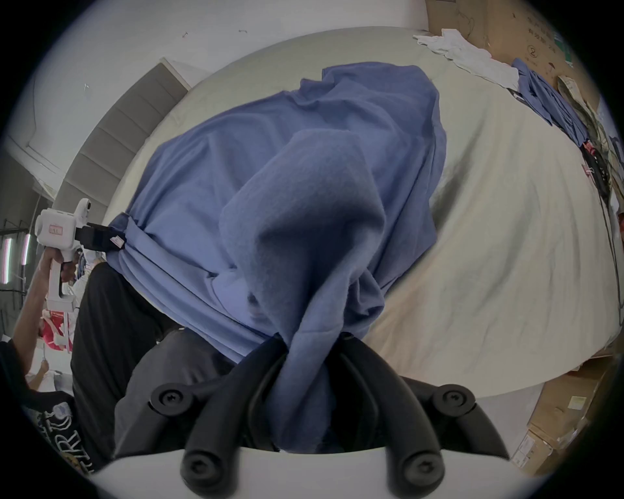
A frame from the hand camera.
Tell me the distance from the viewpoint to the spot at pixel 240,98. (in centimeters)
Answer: 27.4cm
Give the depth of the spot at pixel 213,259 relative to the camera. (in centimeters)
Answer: 15.7cm
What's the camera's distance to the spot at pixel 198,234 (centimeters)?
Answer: 16.6cm
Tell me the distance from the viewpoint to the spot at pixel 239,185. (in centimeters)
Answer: 17.8cm
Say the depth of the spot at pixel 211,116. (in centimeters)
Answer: 29.0cm
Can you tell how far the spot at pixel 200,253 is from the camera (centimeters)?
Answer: 16.1cm
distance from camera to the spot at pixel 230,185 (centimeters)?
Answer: 17.8cm
